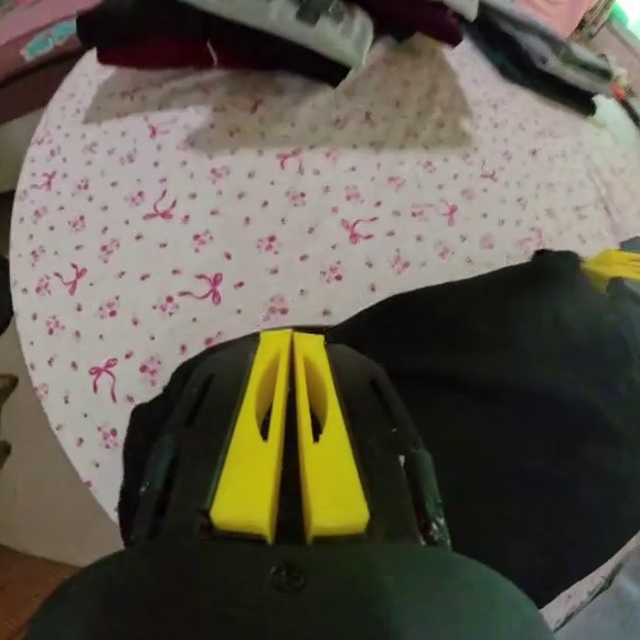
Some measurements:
### Tell me if pixel (418, 274) is beyond 20 inches from the camera. Format: JSON
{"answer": false}

### Give the 3D distance separating pixel (89, 266) and pixel (270, 236). Use inches. Format: JSON
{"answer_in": 6.6}

### So how far is pixel (418, 274) from pixel (232, 108) in inches? Format: JSON
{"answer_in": 10.6}

### What distance is pixel (63, 422) from the camera at in inches? Format: JSON
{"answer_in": 7.6}

### Between pixel (89, 266) and pixel (469, 140), which is at greater depth? Format: JSON
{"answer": "pixel (469, 140)"}

### Which has the larger depth value, pixel (491, 172) or pixel (270, 236)? Format: JSON
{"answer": "pixel (491, 172)"}

### What is the depth value of pixel (232, 108) in inches? Format: JSON
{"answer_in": 11.7}

